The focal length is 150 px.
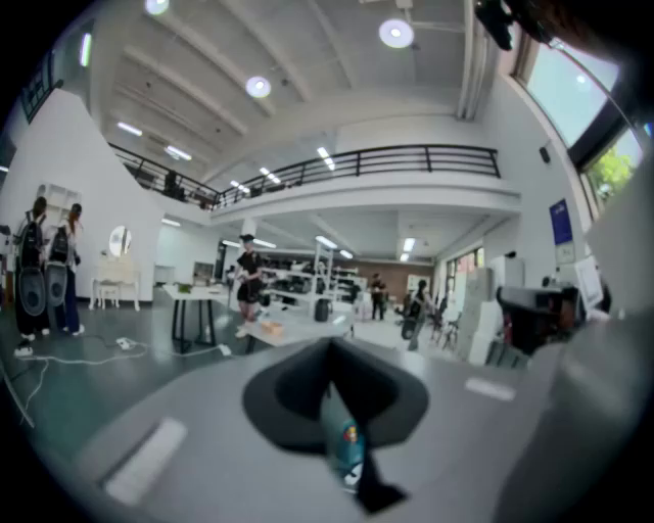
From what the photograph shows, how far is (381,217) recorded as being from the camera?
325.9cm

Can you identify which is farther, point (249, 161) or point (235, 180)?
point (235, 180)

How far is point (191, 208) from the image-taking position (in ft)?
12.183

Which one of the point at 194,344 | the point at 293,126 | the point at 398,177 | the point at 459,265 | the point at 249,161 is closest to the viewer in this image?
the point at 194,344

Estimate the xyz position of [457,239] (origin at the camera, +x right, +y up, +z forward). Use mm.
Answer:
(3823, 659, 3724)

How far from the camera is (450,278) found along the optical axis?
5050 millimetres

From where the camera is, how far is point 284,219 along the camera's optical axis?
4.186 metres

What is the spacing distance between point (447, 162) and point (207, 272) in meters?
7.881

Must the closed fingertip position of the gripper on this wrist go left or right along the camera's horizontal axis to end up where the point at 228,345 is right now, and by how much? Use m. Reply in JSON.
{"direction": "left", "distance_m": 1.412}

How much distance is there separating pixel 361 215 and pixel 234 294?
363.4 centimetres

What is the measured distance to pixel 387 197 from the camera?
7.084 feet

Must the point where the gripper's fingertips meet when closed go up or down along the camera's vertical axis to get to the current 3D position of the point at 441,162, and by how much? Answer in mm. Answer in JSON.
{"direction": "up", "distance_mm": 1772}

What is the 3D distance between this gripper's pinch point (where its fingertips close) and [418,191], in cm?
254.4

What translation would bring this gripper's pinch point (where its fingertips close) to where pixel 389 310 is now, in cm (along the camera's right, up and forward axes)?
(281.2, -214.3, 641.6)

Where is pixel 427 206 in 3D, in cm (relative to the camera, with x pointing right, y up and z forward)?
(148.8, 82.1, 198.2)

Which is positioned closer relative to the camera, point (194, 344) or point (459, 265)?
point (194, 344)

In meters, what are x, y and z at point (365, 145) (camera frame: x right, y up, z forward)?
(0.794, 2.461, 2.742)

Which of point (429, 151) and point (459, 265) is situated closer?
point (429, 151)

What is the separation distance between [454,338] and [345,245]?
180.19 inches

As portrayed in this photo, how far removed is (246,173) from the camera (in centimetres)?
628.2

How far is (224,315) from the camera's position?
302.2cm

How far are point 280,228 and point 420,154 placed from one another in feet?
14.527

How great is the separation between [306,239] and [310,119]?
4192 millimetres

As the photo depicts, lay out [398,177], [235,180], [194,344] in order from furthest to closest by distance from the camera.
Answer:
[235,180], [398,177], [194,344]

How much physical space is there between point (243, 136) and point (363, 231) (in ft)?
18.898

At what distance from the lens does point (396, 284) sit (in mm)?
6490

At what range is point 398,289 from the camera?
647.6 cm
